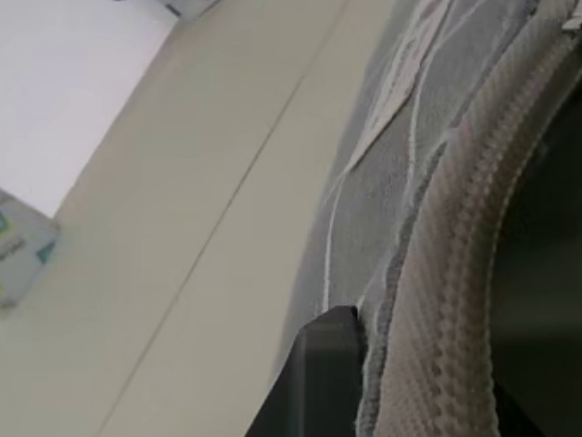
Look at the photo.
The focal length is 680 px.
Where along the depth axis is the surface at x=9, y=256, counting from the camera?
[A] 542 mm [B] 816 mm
A
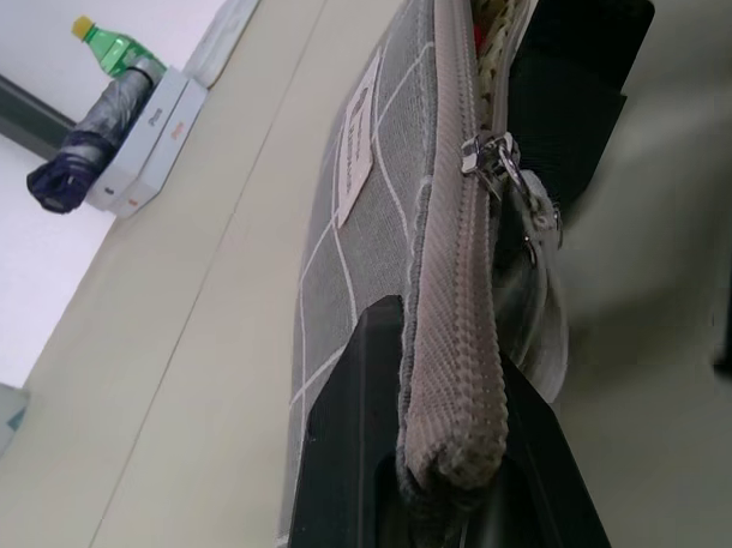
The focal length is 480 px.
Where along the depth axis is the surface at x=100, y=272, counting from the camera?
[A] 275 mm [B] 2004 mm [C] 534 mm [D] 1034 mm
C
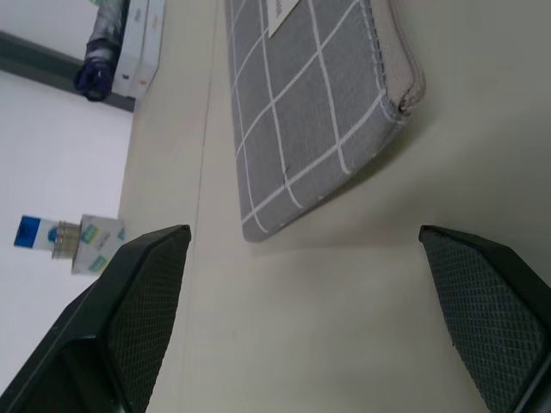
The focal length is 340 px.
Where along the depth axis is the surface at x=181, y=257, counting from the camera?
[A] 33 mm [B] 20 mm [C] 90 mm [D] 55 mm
C
